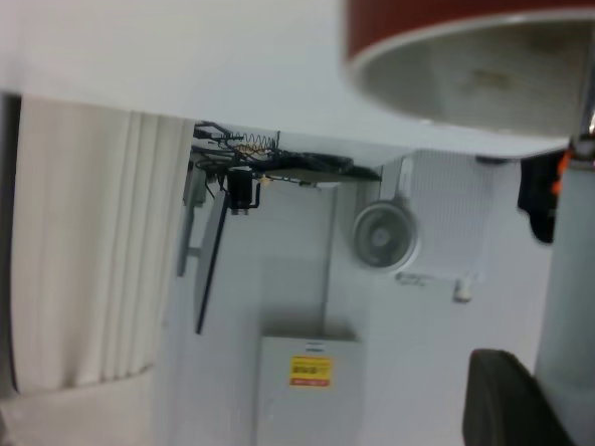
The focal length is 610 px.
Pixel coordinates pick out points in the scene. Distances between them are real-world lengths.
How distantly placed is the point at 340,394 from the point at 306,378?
0.19 meters

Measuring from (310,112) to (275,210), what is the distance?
241.2 centimetres

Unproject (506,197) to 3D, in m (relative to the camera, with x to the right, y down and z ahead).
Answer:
(0.970, -0.119, 2.855)

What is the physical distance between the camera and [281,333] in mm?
3064

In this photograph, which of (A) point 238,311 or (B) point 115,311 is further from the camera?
(A) point 238,311

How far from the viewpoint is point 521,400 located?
101 millimetres

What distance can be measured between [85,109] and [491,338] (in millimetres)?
2820

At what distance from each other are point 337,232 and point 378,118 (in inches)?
95.79

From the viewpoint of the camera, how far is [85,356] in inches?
27.36

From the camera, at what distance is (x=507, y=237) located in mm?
2999

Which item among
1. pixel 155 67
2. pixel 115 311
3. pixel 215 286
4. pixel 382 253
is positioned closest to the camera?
pixel 155 67

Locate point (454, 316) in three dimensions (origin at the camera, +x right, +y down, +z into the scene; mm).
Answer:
(791, 473, 3077)

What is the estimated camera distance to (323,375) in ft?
10.13

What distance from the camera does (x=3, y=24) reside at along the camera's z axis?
413mm

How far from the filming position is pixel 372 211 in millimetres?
2531

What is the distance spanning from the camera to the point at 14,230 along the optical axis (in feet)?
2.17

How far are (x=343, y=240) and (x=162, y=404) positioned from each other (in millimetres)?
1226

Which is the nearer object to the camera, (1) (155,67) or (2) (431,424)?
(1) (155,67)

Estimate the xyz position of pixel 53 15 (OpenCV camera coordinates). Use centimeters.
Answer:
(-15.0, -12.8, 38.2)

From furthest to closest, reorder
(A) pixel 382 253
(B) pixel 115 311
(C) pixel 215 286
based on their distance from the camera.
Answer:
(C) pixel 215 286 > (A) pixel 382 253 > (B) pixel 115 311

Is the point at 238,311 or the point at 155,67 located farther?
the point at 238,311

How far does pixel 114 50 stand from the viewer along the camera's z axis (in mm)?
442

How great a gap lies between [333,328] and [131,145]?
8.205 feet
